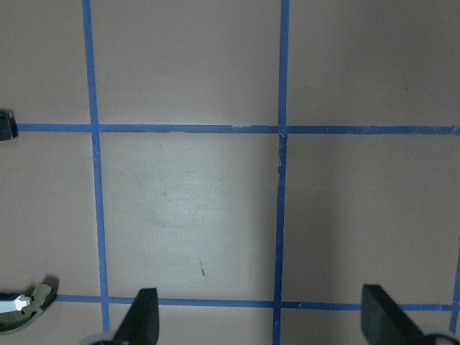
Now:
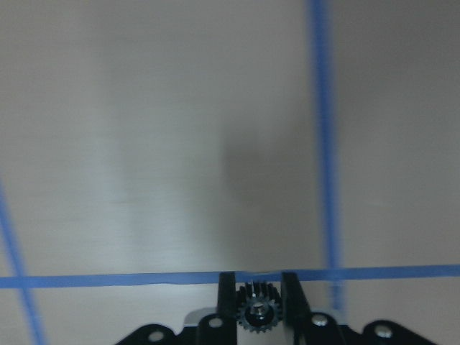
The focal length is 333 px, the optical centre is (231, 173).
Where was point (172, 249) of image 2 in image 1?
[188, 111]
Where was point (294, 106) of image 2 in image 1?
[262, 26]
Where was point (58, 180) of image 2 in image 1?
[125, 64]
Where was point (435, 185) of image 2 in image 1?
[343, 77]
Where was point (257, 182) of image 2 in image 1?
[240, 71]
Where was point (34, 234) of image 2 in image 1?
[106, 98]
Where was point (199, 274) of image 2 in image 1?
[203, 129]
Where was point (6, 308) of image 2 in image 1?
[81, 148]
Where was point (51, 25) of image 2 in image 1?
out of view
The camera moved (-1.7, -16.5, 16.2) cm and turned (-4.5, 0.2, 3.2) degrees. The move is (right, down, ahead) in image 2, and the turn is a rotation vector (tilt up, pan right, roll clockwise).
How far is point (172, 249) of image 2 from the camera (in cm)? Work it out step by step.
Same point in image 1: (188, 111)
Lens distortion: small
Without the rotation = (188, 111) rotated by (4.5, -0.2, -3.2) degrees = (182, 86)
Shift in y = 86 − 249 = -163 px
Pixels from centre = 86 − 173 = -87 px
Depth = (focal length × move down − pixels from centre × move ahead) ÷ shift = (333 × (-16.5) − (-87) × 16.2) ÷ (-163) = (-5494.5 − (-1409.4)) ÷ (-163) = -4085.1 ÷ (-163) = 25.1 cm
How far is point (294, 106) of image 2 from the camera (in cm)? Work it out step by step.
Same point in image 1: (262, 26)
Lens distortion: small
Without the rotation = (262, 26) rotated by (4.5, -0.2, -3.2) degrees = (253, -8)
Shift in y = -8 − 106 = -114 px
Pixels from centre = -8 − 173 = -181 px
Depth = (focal length × move down − pixels from centre × move ahead) ÷ shift = (333 × (-16.5) − (-181) × 16.2) ÷ (-114) = (-5494.5 − (-2932.2)) ÷ (-114) = -2562.3 ÷ (-114) = 22.5 cm
